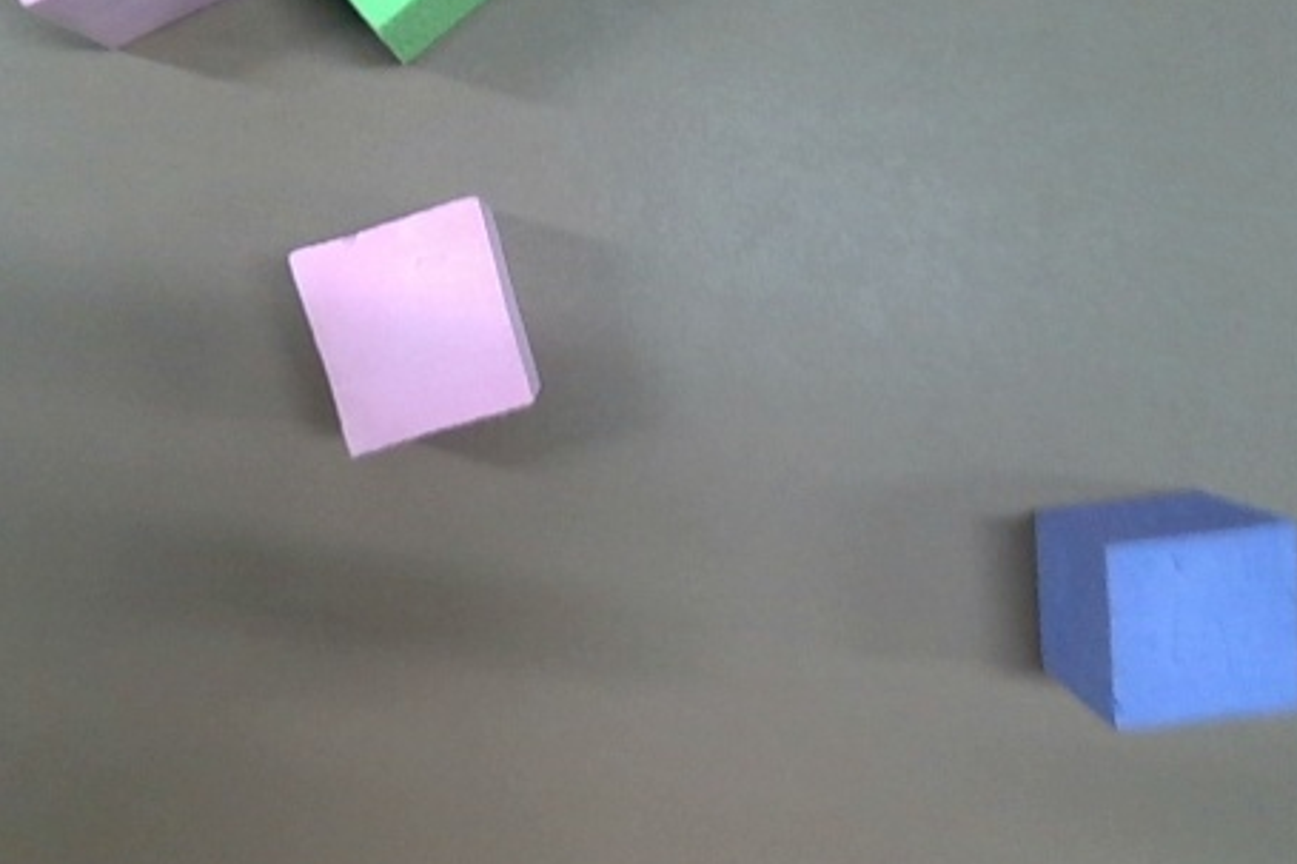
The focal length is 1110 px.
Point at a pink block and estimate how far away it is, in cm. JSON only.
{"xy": [411, 303], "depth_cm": 33.1}
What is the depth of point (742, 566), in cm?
40.4
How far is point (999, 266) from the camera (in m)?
0.374
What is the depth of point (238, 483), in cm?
40.3
